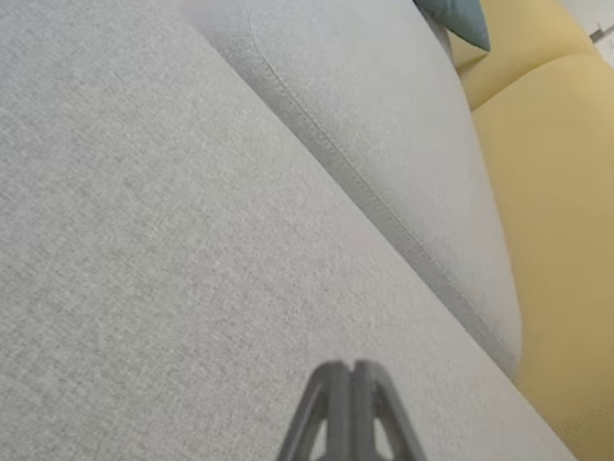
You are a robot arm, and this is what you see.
The depth at the point at [266, 128] is 416 mm.
The photo places the point at [87, 92] at a depth of 274 mm.
The 3D distance between the point at [13, 249] and the point at [104, 244] comes to 35 mm.
The distance between the camera and the point at [148, 8] comes out to 385 mm.
Comparing the point at [13, 249] with the point at [585, 106], the object at greater depth is the point at [585, 106].
The z-distance from the camera to the point at [104, 244] is 227 mm.
The distance between the lens and the point at [33, 93] is 246 mm.
